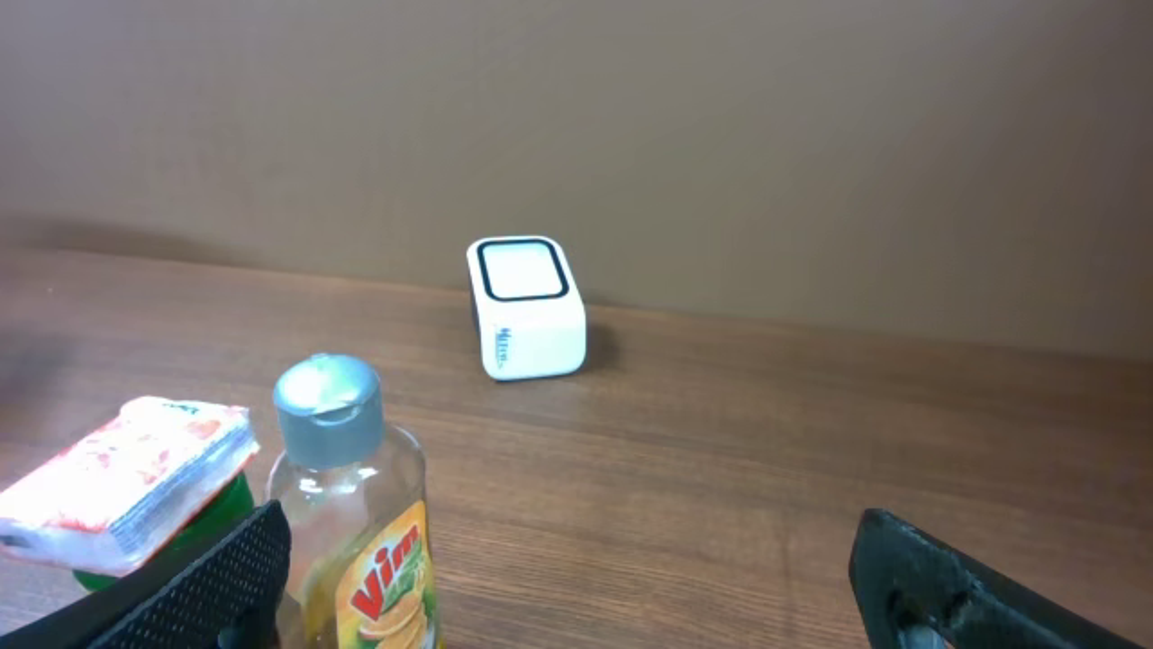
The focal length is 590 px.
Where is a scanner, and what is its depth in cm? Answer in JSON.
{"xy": [525, 309], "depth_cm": 48.4}
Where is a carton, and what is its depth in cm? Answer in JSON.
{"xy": [127, 473], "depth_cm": 21.3}
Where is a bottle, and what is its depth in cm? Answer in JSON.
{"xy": [352, 514], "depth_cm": 18.9}
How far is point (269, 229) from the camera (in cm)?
68.3
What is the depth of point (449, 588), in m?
0.306
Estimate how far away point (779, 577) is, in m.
0.320
